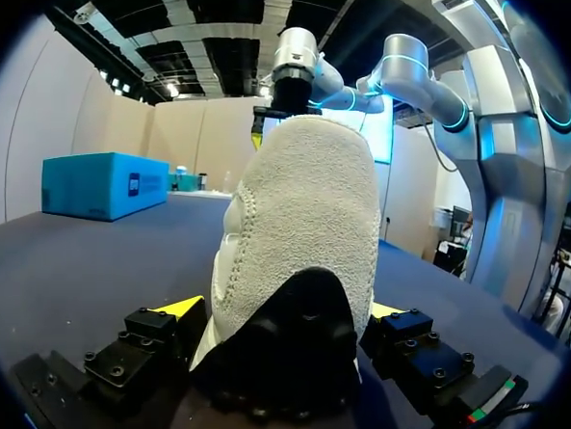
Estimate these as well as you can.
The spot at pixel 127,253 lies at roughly 0.20 m from the camera.
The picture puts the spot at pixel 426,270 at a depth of 0.29 m.
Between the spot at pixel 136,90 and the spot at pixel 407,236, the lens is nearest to the spot at pixel 407,236.
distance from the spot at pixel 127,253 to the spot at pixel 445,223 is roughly 3.12 m
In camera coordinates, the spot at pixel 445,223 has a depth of 2.18 m.
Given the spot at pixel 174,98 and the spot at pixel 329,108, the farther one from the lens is the spot at pixel 174,98.
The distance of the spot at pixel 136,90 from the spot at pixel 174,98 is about 1.24 m.
